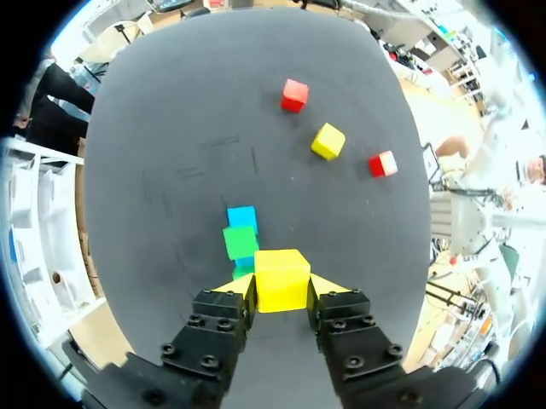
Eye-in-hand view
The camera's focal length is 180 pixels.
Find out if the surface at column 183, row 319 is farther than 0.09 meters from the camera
yes
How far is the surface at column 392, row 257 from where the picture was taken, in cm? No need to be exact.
27 centimeters
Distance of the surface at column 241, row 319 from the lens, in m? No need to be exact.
0.07 meters
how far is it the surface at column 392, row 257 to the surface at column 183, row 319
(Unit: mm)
367 millimeters
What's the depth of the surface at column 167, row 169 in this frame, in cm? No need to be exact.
21 centimeters
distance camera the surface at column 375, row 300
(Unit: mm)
263 millimeters
